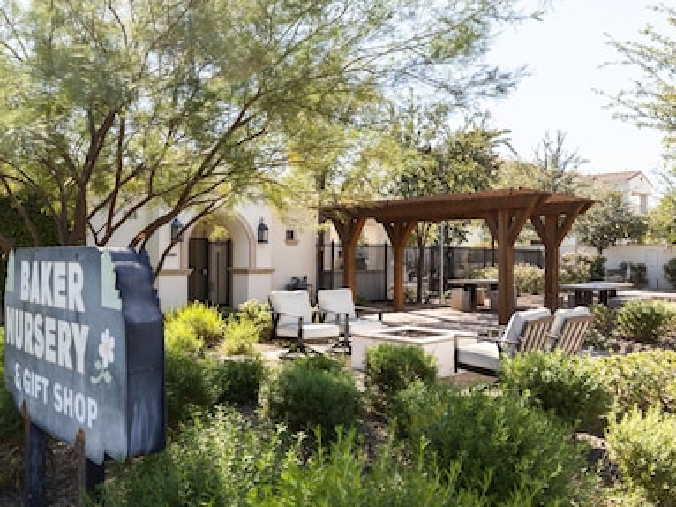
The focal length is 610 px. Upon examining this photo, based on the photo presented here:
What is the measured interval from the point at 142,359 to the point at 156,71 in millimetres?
3019

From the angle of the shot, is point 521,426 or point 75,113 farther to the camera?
point 75,113

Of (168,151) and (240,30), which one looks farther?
(168,151)

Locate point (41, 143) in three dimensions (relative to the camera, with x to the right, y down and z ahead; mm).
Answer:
(-2407, -888, 5005)

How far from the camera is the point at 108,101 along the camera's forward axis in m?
4.28

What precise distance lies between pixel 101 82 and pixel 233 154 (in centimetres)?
178

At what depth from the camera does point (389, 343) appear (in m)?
6.60

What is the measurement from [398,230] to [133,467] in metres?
12.7

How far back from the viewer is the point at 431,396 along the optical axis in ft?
13.4

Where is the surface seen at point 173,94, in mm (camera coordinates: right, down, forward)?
(-1327, -1285, 4975)

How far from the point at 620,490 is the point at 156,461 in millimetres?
2886

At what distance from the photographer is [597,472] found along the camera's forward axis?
12.4ft

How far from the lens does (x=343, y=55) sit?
204 inches

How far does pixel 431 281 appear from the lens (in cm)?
2137

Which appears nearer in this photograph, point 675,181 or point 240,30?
point 240,30

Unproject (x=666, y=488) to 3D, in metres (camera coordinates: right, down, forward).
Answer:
(2.01, 1.43, 3.70)

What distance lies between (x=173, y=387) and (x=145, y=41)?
2.77m

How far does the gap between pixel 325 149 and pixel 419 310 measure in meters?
10.9

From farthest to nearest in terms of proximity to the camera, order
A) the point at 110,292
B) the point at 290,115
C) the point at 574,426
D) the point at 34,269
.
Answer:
the point at 290,115
the point at 574,426
the point at 34,269
the point at 110,292

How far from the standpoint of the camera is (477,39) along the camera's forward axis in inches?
200

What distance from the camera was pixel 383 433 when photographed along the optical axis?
510 centimetres

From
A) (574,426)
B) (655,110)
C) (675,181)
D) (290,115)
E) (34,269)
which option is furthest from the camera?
(675,181)

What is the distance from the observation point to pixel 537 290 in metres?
20.4
